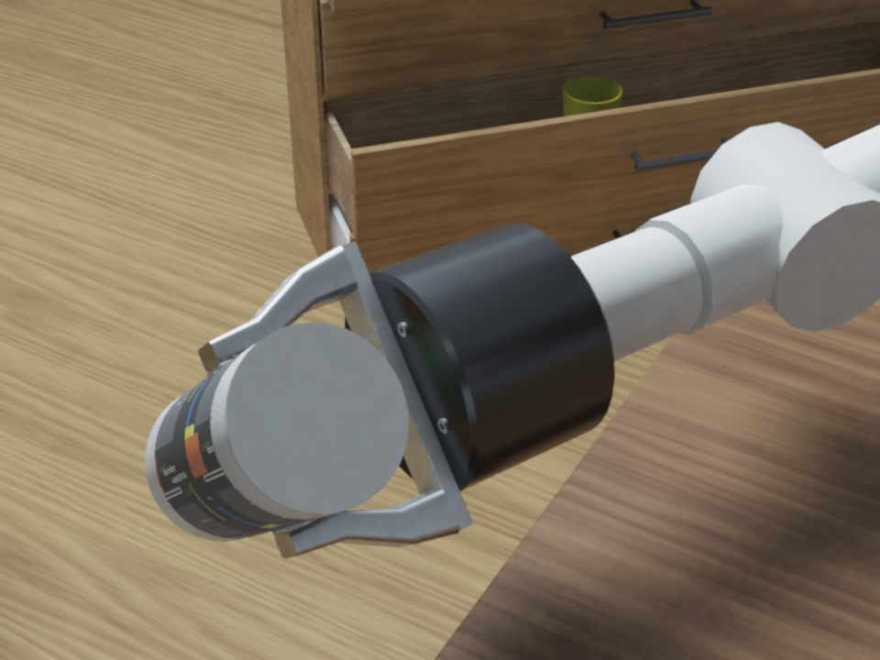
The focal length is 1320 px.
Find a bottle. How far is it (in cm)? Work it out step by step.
Position in the image: (280, 435)
Endpoints: (226, 364), (328, 514)
Size in the image = √((328 − 226)² + (514 − 364)²) = 181 px
Physical size ≈ 5.0 cm
Distance = focal length × physical size / size in the image = 1320 × 5.0 / 181 = 36.5 cm
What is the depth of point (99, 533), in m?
1.39
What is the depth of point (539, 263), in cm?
43.9
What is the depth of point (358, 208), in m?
1.55
